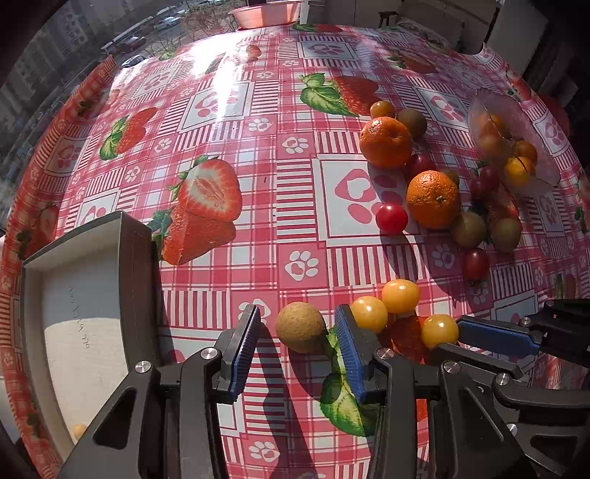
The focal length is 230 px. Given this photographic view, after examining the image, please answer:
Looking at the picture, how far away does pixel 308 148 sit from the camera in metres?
0.160

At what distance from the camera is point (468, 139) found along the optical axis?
0.541ft

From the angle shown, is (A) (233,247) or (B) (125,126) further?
(B) (125,126)

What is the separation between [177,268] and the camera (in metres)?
0.137

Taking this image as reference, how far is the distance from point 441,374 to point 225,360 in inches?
3.13

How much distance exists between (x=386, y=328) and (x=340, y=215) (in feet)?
0.250

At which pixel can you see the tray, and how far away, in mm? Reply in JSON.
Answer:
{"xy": [138, 280], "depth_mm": 118}

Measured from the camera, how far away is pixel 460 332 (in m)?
0.108

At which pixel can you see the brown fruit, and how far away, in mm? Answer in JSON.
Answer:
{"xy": [300, 327], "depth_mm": 105}

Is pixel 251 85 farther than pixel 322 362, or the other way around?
pixel 251 85

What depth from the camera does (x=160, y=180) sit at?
0.528ft

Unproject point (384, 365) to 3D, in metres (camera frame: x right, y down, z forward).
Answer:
(0.031, 0.041, 0.070)

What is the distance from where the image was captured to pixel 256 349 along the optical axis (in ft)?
0.402

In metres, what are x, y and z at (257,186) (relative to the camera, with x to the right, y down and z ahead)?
(-0.028, -0.046, 0.153)

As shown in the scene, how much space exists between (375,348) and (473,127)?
0.210 meters

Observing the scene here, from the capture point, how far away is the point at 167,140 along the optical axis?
0.175 meters

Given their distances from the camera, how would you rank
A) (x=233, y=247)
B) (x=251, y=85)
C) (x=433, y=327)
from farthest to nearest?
1. (x=251, y=85)
2. (x=233, y=247)
3. (x=433, y=327)

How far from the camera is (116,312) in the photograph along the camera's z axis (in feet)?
0.408
